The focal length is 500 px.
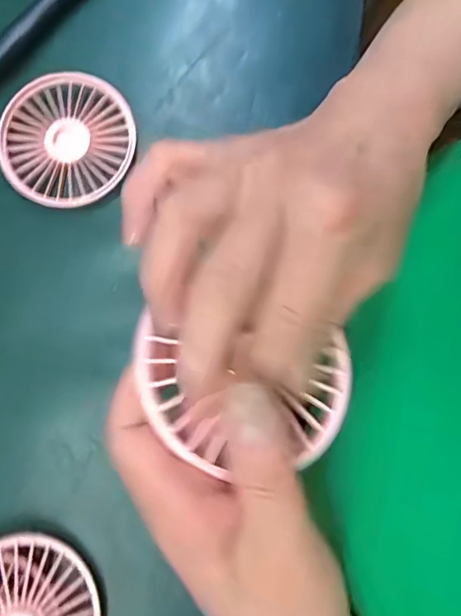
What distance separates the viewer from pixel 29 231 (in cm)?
31.9

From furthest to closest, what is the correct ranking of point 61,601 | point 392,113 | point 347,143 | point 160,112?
point 160,112 > point 61,601 > point 392,113 > point 347,143

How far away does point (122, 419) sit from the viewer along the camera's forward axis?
19.2cm

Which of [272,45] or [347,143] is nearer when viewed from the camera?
[347,143]

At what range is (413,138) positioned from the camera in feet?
0.667

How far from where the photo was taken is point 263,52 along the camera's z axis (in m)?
0.338

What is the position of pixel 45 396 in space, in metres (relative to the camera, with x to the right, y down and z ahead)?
(-0.119, 0.055, 0.319)

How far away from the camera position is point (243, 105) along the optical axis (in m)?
0.335

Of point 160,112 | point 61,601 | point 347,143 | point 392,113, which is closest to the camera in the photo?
point 347,143

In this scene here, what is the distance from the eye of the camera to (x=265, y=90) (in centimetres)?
33.7

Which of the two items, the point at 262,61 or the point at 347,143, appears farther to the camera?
the point at 262,61

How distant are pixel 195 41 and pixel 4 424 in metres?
0.287

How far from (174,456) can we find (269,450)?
0.042 metres

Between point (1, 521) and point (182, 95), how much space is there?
29.3 cm

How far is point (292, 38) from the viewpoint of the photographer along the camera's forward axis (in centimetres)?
34.0

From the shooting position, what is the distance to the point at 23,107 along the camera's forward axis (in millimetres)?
310

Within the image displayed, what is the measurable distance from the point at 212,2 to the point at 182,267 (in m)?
0.259

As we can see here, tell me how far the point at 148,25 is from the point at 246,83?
0.280 feet

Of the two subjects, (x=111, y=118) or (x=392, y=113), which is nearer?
(x=392, y=113)

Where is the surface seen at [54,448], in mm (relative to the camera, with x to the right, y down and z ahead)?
(-109, 84, 312)

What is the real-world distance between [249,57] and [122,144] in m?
0.111

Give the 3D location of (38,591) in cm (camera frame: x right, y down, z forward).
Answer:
(-10.6, 15.2, 28.6)

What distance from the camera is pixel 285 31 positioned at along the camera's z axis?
339 millimetres
